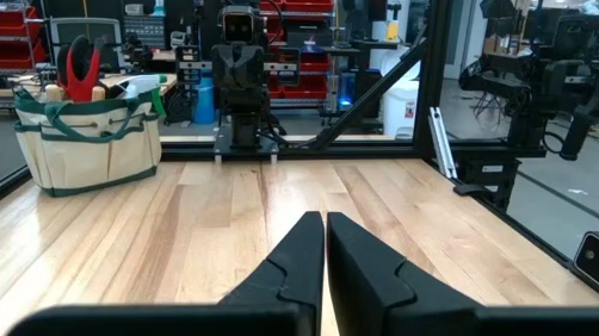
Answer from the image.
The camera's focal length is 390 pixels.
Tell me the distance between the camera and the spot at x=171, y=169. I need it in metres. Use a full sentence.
The spot at x=171, y=169 lies at roughly 0.69 m from the camera.

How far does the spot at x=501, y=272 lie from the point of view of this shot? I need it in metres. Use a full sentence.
The distance between the lens and the spot at x=501, y=272 is 0.43 m.

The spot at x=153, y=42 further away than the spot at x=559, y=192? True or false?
true

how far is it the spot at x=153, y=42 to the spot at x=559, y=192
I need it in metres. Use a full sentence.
Between the spot at x=153, y=42 and the spot at x=559, y=192, the distance is 4.31 m.

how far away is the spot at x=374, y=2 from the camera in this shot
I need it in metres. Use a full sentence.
In this image, the depth of the spot at x=374, y=2 is roughly 3.96 m.

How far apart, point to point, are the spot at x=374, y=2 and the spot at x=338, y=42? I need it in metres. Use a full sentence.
The spot at x=374, y=2 and the spot at x=338, y=42 are 0.61 m apart.

